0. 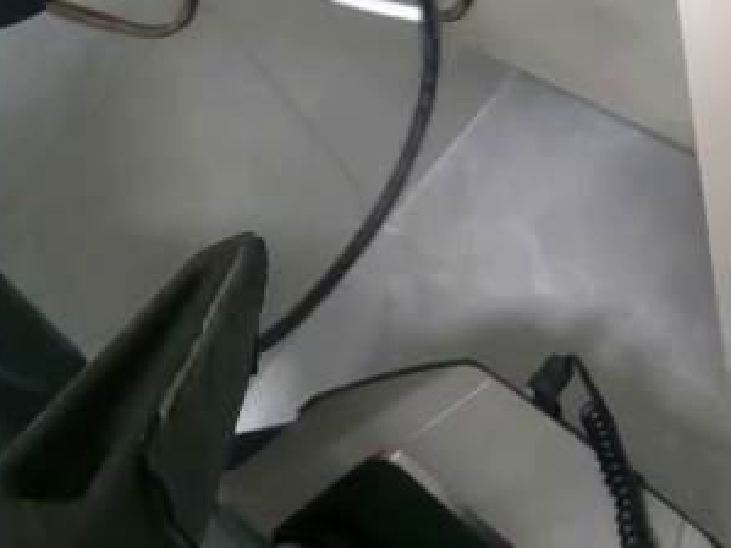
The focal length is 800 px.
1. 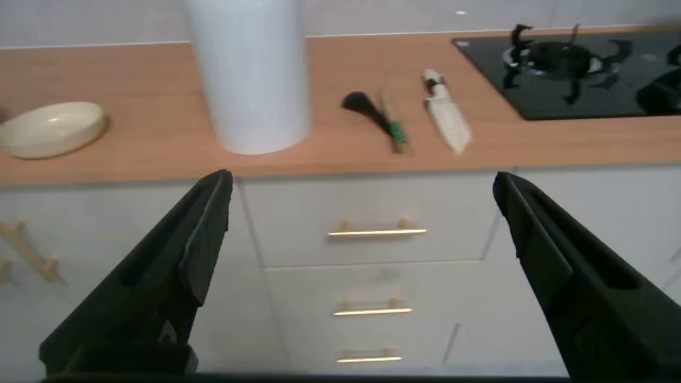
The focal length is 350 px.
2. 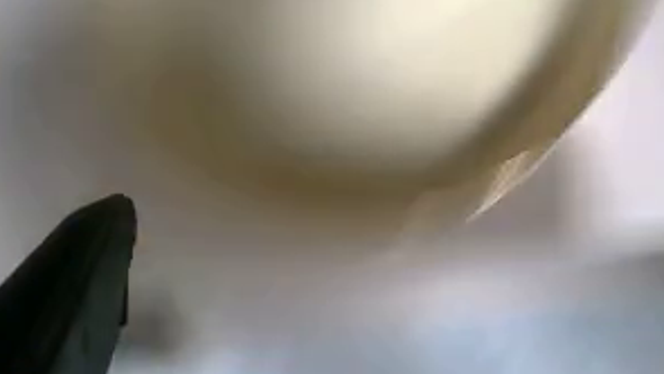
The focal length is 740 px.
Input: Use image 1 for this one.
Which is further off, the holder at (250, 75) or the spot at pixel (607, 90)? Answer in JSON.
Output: {"answer": "spot at pixel (607, 90)"}
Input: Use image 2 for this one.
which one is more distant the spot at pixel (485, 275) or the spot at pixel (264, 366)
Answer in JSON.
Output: {"answer": "spot at pixel (264, 366)"}
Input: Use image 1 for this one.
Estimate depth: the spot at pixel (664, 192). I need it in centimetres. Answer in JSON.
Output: {"answer_cm": 50}
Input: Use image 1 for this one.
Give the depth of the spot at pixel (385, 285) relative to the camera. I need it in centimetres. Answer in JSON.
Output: {"answer_cm": 66}
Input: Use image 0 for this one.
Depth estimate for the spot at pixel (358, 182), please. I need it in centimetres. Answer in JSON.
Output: {"answer_cm": 96}
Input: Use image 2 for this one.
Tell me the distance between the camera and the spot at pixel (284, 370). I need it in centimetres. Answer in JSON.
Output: {"answer_cm": 62}
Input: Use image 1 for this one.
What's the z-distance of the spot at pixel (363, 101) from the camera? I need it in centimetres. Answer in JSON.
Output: {"answer_cm": 54}
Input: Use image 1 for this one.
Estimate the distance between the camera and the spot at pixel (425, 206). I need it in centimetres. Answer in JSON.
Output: {"answer_cm": 52}
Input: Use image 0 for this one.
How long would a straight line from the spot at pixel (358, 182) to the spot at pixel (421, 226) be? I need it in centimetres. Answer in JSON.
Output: {"answer_cm": 10}
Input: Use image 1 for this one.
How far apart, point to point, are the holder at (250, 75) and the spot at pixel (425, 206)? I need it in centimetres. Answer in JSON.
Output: {"answer_cm": 31}
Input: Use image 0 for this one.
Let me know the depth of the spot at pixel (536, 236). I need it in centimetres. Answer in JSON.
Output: {"answer_cm": 93}
